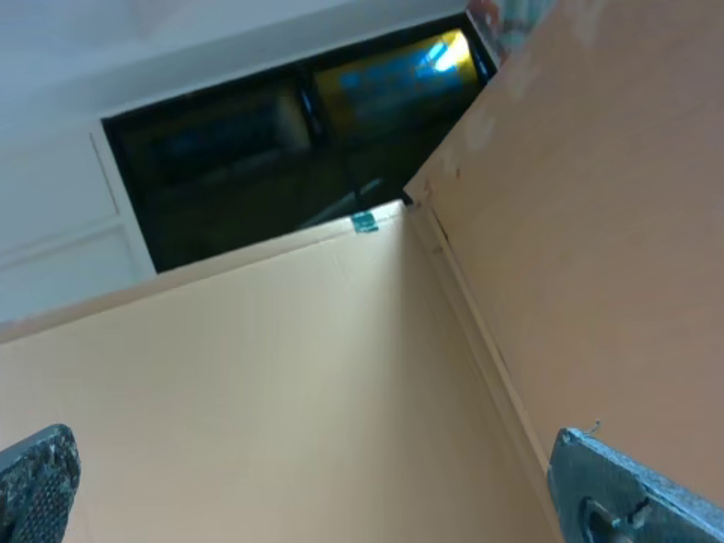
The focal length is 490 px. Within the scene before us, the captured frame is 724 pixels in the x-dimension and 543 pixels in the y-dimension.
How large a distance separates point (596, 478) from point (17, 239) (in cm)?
271.9

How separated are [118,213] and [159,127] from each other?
51.8 centimetres

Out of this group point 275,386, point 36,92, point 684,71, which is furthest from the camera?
point 36,92

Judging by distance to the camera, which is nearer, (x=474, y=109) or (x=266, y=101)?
(x=474, y=109)

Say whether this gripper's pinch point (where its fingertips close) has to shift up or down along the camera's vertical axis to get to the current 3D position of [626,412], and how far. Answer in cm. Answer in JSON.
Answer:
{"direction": "down", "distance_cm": 16.3}

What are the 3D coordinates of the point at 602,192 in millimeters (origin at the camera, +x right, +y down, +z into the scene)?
(300, -100, 644)

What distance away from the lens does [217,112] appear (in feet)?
8.572

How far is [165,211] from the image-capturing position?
2423mm

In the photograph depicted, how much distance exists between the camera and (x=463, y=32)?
120.03 inches

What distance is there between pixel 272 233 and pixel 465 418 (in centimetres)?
179.4

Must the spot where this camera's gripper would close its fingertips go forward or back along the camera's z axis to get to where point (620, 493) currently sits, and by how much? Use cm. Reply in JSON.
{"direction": "back", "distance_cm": 1.7}

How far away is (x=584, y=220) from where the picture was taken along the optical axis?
682 millimetres

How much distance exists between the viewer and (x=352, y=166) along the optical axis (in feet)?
8.994

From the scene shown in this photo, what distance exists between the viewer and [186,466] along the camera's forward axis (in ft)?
2.586

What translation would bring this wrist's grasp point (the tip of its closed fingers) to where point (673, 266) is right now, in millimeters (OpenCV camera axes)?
(364, -41, 500)

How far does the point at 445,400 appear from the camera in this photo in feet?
3.122

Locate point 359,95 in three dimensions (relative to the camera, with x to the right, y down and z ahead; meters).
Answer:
(-0.020, -1.021, 2.850)

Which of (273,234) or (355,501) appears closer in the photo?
(355,501)

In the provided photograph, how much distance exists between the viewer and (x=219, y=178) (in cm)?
253.6

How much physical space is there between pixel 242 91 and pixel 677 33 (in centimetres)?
249.6

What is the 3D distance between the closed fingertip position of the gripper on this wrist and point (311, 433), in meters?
0.814

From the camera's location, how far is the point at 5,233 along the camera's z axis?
7.175 ft

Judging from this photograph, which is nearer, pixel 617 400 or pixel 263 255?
pixel 617 400

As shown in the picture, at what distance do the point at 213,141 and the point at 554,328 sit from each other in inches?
87.86

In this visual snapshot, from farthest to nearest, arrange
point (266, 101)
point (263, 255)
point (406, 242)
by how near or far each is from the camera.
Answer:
point (266, 101) → point (406, 242) → point (263, 255)

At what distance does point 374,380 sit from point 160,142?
2.107m

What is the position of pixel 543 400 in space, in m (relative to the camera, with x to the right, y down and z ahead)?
(0.309, 0.221, 0.872)
